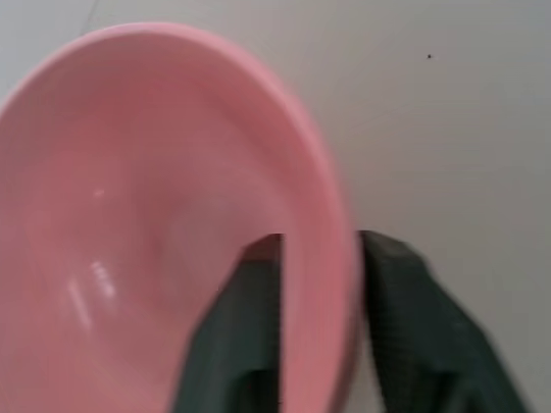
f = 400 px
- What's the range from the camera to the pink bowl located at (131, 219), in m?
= 0.151
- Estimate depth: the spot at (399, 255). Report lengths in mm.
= 76
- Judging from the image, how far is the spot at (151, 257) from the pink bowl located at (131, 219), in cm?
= 1.6
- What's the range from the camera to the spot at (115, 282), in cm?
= 15.3
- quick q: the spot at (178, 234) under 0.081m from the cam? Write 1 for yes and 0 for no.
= 0
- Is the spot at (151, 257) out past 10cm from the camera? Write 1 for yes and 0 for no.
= 1
